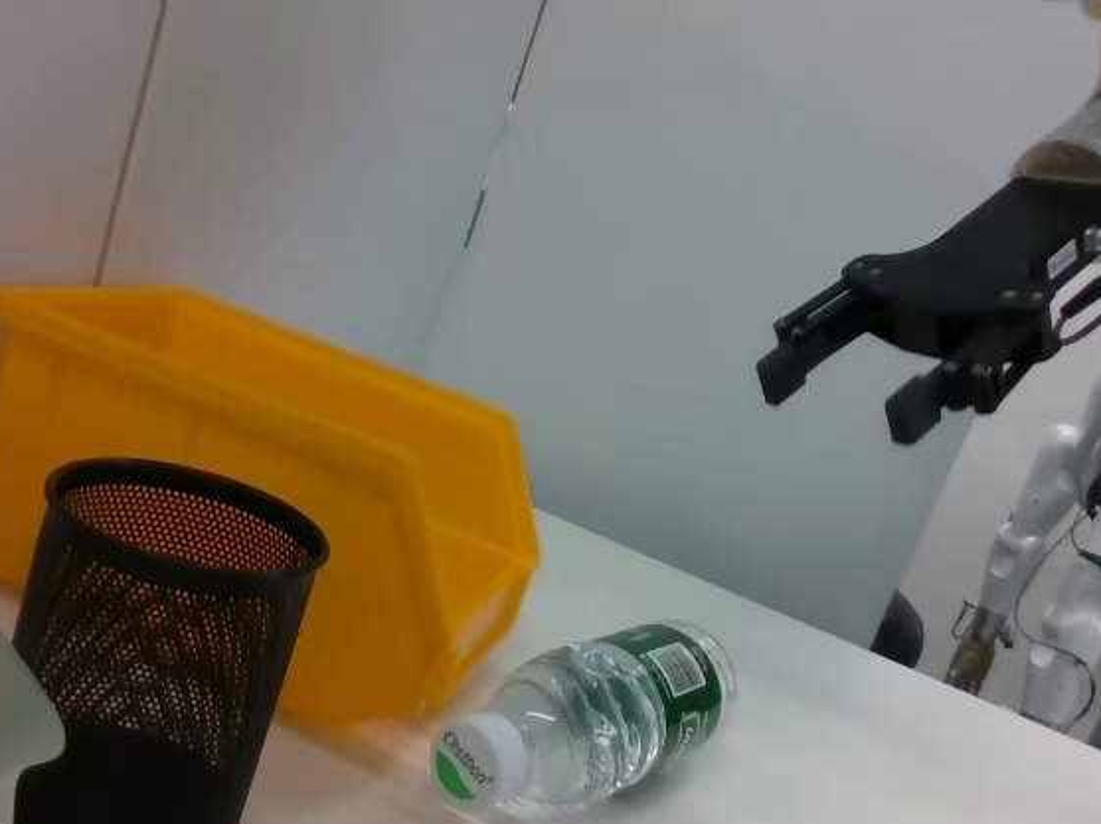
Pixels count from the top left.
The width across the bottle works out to 6 centimeters.
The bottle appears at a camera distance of 46 centimeters.
